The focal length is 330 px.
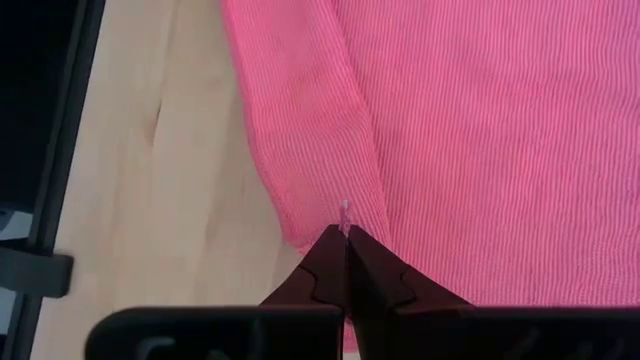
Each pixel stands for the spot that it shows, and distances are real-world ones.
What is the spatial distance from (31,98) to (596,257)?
0.348m

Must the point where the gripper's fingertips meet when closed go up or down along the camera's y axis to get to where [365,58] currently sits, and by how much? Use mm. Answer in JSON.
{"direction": "up", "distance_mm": 86}

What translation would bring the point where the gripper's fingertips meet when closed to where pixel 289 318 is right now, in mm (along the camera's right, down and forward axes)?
(-14, -4, -75)

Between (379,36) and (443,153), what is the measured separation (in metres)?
0.073

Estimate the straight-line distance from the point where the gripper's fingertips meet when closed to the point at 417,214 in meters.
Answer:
0.073

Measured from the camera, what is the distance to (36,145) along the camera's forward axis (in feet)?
0.704

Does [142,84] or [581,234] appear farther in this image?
[142,84]

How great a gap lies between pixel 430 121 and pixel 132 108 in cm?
18.3

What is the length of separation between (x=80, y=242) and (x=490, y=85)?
0.867ft

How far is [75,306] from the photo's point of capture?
0.206 m

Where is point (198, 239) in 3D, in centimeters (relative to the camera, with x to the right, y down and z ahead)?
(-7.3, 3.5, 19.4)

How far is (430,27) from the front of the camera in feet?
0.577

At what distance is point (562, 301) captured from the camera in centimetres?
15.8

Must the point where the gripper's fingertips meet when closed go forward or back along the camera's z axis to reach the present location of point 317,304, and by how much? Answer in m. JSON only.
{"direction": "back", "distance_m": 0.051}

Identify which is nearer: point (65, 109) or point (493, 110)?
point (493, 110)

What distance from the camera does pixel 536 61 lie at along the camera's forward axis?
0.167 m

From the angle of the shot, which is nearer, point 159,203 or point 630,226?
point 630,226

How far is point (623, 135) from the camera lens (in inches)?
6.27

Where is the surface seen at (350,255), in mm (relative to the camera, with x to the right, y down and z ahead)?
(8, 20, 86)

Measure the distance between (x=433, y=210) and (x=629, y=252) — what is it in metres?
0.093

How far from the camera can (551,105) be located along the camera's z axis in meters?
0.166

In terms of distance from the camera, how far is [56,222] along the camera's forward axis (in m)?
0.212

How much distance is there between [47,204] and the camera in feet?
0.701

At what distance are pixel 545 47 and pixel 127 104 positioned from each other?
245 millimetres

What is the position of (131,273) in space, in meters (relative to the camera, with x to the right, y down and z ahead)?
(-0.117, 0.057, 0.200)
